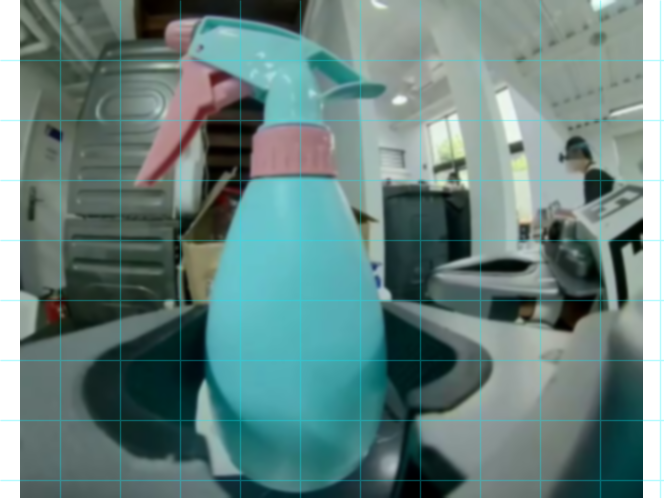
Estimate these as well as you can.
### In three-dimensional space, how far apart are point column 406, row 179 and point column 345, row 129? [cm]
712 centimetres

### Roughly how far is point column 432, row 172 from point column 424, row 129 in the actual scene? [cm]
179 centimetres

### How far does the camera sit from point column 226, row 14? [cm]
78 centimetres

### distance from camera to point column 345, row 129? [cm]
98 centimetres

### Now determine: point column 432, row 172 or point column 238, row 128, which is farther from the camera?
point column 432, row 172

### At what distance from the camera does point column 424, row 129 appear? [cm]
747 centimetres

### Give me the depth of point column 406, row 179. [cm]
731 centimetres

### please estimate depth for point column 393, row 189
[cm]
112 centimetres

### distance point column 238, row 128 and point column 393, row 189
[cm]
164 centimetres

